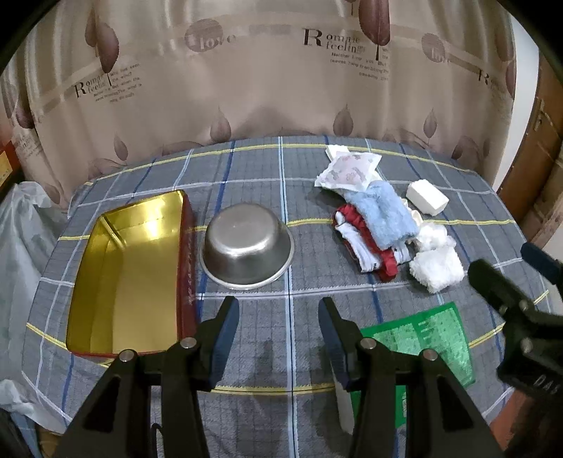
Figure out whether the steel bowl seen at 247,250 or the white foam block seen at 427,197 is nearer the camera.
the steel bowl
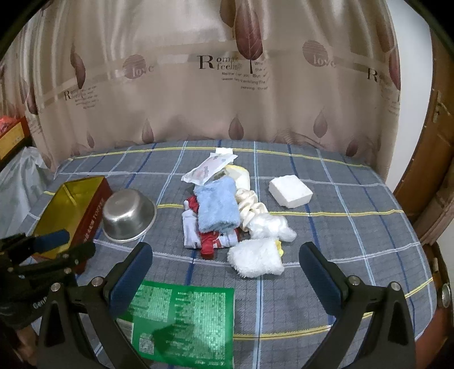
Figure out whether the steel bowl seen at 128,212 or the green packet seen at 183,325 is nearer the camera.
the green packet
